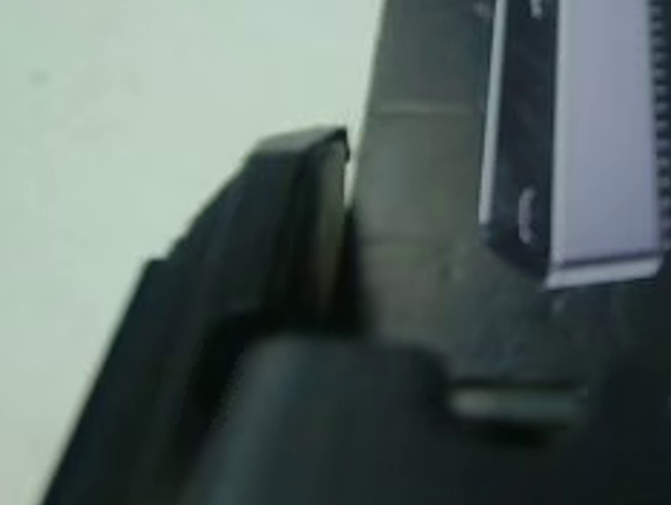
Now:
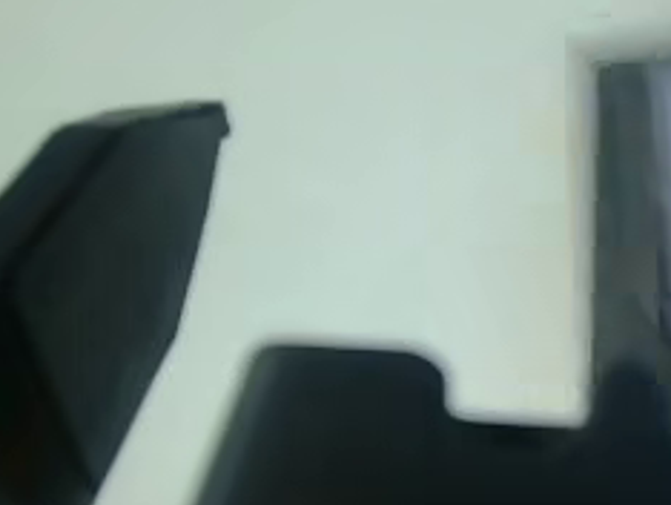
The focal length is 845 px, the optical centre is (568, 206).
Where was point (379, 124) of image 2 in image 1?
out of view
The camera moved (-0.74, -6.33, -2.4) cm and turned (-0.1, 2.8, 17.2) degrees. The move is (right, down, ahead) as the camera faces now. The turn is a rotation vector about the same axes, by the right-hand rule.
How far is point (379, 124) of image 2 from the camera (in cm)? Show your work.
Match in image 1: out of view, so can't triangulate
Depth ≈ 32.2 cm
